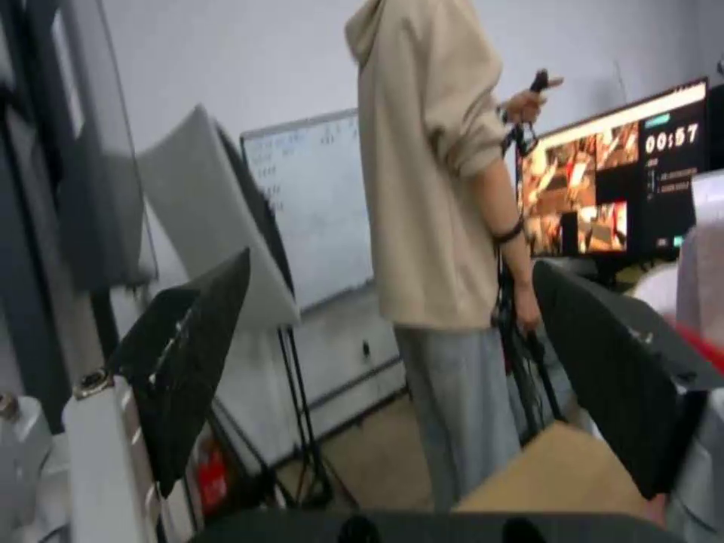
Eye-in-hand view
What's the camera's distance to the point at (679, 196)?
1.063 m

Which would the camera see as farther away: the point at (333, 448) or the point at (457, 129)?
the point at (333, 448)

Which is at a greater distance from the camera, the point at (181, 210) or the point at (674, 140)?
the point at (181, 210)

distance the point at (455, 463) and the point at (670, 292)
0.871 m

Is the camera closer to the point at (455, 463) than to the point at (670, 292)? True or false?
false

